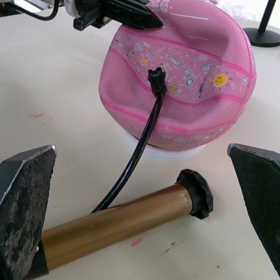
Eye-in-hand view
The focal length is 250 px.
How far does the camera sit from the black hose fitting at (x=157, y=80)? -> about 270 millimetres
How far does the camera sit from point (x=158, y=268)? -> about 207 millimetres
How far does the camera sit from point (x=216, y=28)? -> about 246 millimetres
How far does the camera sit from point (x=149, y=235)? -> about 228 millimetres
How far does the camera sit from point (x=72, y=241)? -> about 184 millimetres
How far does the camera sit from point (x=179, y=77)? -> about 283 millimetres
